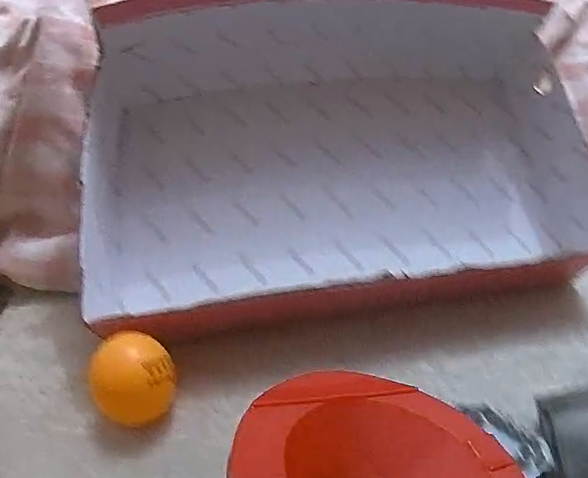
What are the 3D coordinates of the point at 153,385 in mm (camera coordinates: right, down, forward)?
(-61, 57, 200)

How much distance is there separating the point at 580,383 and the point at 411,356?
0.289 feet

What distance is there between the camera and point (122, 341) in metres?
0.206

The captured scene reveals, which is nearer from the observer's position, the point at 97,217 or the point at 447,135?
the point at 97,217

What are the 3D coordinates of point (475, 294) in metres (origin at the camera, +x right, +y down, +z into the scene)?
(0.100, 0.030, 0.266)

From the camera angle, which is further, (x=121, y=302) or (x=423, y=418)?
(x=121, y=302)

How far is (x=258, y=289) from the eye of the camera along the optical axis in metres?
0.273

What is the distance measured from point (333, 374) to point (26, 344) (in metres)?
0.225

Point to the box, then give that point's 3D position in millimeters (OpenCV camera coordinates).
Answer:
(333, 163), at (23, -47, 315)

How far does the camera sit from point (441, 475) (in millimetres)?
107

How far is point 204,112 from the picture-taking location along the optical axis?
0.336 meters

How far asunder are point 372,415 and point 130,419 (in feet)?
0.423

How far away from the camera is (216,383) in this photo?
23.1cm

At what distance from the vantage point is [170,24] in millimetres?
272

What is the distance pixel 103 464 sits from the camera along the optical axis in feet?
0.638

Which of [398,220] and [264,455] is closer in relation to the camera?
[264,455]

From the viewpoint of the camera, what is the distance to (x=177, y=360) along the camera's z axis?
245 mm

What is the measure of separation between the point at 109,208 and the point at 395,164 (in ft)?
0.572
